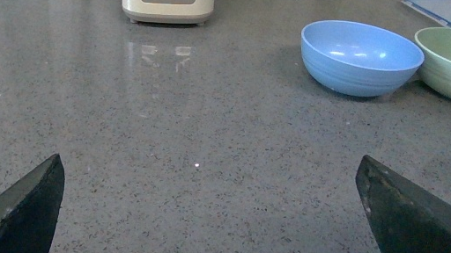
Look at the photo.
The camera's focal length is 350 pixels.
**Operator question: is the blue bowl at (361,48) on the right of the gripper? (Y/N)**
Y

**How far ahead along the tool axis is the blue bowl at (361,48) from the TCP? [millimeters]**
357 mm

